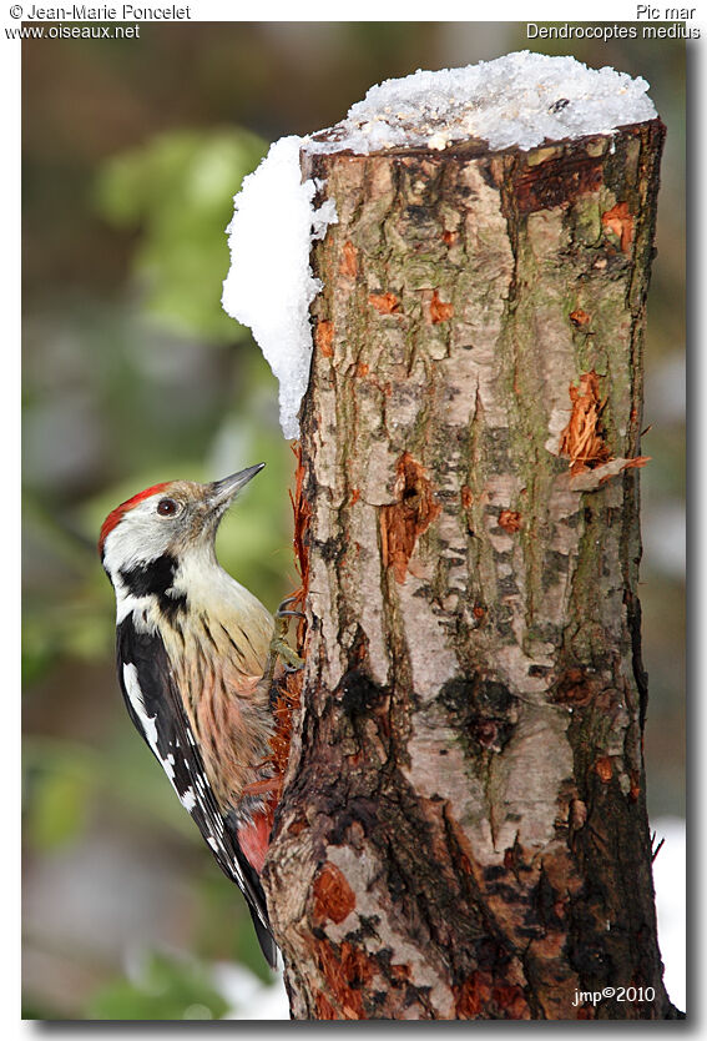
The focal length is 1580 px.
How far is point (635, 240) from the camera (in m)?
0.426
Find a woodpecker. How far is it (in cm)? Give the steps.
Location: (196, 669)
Edges: (155, 486), (271, 965)
Span in the image = √((271 − 155)² + (965 − 486)²) = 493 px
Real span ≈ 18.5 cm
Distance from the camera = focal length × real span / span in the image = 1580 × 18.5 / 493 = 59.3 cm
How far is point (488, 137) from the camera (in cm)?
42.2
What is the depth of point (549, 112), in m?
0.427
